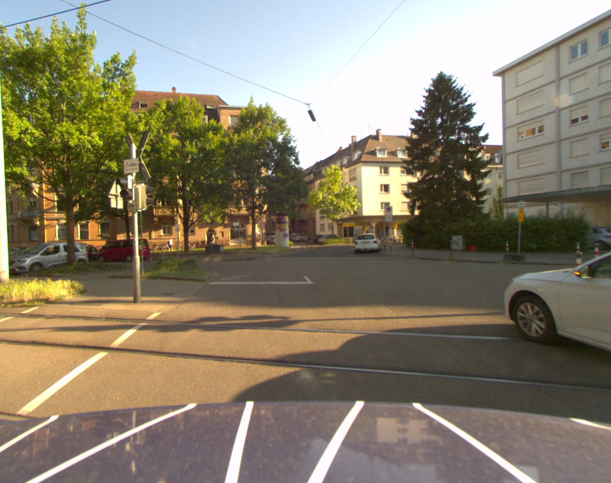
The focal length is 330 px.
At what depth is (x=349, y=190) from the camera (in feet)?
171

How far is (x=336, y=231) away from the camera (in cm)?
5998

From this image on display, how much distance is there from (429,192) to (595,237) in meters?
9.98

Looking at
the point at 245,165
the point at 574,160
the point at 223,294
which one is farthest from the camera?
the point at 574,160

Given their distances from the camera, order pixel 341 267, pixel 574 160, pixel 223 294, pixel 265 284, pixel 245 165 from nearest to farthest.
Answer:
pixel 223 294, pixel 265 284, pixel 341 267, pixel 245 165, pixel 574 160

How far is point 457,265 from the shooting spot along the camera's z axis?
1649cm

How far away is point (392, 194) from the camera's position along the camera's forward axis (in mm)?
53412

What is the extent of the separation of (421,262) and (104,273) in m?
16.5

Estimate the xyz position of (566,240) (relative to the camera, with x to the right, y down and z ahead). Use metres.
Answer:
(15.38, -0.09, 22.86)

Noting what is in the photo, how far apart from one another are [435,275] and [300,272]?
5.10 meters

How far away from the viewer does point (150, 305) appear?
25.3ft

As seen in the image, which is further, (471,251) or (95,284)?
(471,251)

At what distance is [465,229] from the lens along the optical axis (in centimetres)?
2557

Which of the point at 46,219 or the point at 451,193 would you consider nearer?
the point at 451,193

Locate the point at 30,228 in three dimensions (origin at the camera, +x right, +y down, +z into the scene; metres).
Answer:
(-34.47, -1.63, 35.24)

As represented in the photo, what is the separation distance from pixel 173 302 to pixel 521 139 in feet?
138

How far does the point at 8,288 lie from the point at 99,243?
3422 cm

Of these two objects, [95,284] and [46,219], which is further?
[46,219]

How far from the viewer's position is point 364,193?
51.7m

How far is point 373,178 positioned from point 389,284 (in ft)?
142

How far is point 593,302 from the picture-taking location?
4.06 metres

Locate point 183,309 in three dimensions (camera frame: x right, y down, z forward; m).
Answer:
(-2.90, 1.61, 7.24)

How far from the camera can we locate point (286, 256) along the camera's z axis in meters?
24.8
